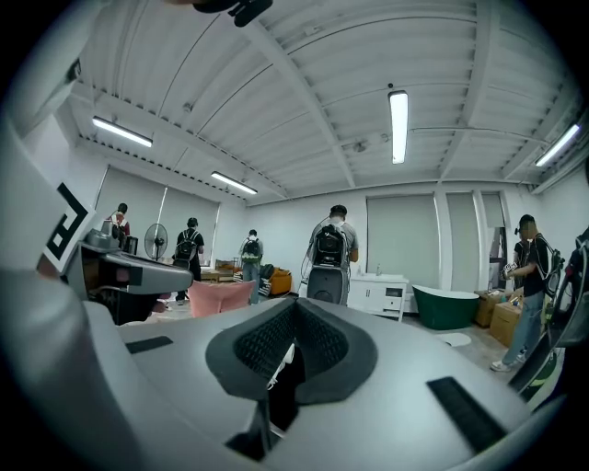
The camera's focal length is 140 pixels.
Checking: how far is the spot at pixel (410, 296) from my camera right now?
201.8 centimetres

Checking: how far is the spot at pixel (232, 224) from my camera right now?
461.6 centimetres

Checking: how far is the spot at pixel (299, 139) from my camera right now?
193.0 centimetres

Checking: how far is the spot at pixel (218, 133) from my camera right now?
179.3 centimetres

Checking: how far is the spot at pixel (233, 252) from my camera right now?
461.6 centimetres

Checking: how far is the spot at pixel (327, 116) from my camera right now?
145.8 centimetres

